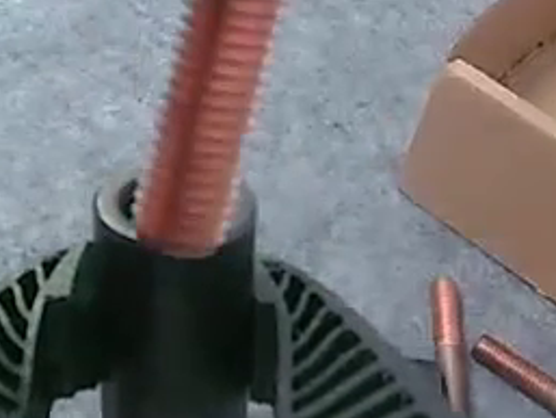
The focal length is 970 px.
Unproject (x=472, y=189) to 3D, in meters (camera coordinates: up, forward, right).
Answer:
(0.007, 0.355, 0.070)

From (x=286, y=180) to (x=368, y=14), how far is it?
11.3 centimetres

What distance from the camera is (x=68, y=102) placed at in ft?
1.233

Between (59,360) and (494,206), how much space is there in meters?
0.258

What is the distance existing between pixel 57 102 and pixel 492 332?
182 mm

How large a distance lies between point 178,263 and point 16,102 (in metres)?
0.276

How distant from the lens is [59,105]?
14.77 inches

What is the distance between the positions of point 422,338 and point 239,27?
25.1 centimetres

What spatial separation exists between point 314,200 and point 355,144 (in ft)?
0.118

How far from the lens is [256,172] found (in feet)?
1.221

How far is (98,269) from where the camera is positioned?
121mm

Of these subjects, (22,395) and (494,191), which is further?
(494,191)

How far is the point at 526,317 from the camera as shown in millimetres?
356

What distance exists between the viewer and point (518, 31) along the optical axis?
401 millimetres

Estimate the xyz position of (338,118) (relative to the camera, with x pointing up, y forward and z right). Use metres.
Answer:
(0.037, 0.399, 0.025)

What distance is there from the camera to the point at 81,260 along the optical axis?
0.410 ft

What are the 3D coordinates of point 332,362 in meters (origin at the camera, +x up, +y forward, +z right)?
(-0.017, 0.112, 0.006)

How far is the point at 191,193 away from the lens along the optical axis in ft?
0.363

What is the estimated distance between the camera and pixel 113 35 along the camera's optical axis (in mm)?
404
